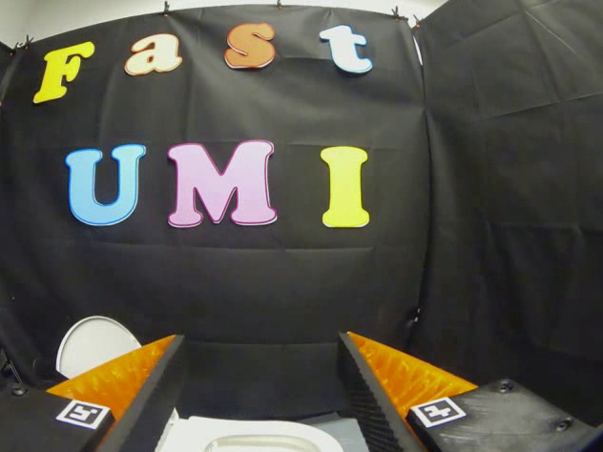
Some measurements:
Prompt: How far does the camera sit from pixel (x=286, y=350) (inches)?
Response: 39 in or so.

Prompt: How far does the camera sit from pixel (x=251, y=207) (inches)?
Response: 39 in or so.

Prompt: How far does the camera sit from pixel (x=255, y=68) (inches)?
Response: 40 in or so.

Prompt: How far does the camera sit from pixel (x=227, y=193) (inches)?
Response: 39 in or so.

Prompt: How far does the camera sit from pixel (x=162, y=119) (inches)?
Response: 38 in or so.

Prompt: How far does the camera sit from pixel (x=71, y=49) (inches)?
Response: 35 in or so.

